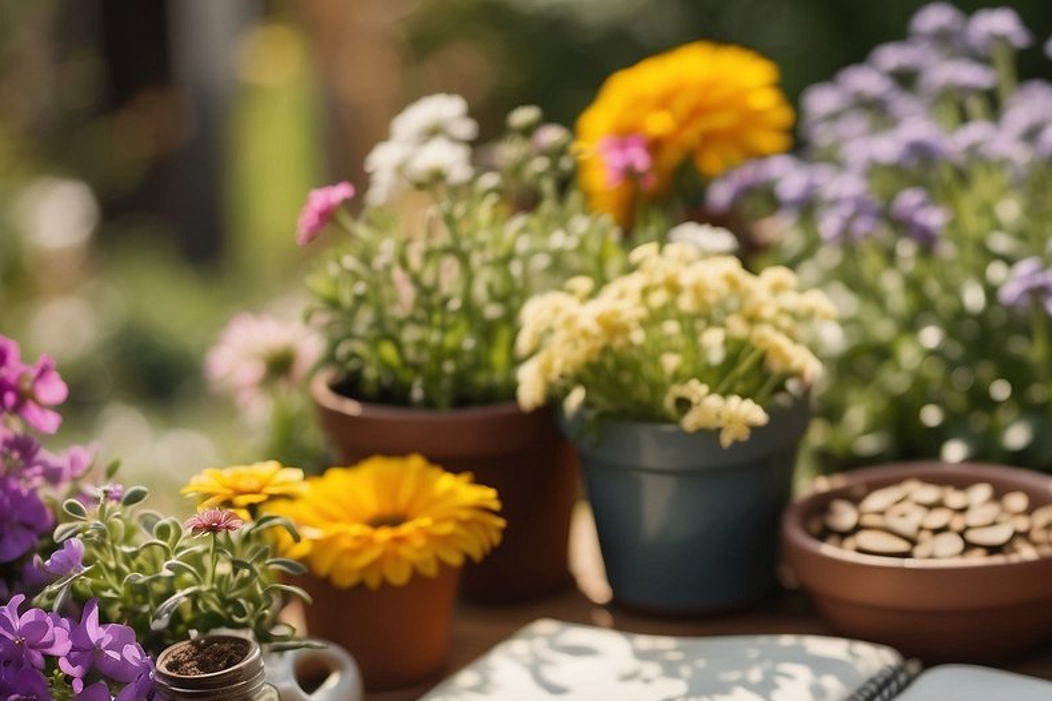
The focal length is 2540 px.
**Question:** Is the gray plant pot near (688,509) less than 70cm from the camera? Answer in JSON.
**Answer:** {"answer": false}

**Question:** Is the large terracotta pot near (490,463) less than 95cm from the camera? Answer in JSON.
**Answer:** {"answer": false}

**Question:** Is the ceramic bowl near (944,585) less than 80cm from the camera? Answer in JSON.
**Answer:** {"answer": false}

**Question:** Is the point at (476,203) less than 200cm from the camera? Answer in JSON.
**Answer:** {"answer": true}

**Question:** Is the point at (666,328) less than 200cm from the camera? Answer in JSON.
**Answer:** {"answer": true}

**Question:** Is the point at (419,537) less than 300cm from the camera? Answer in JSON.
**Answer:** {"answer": true}

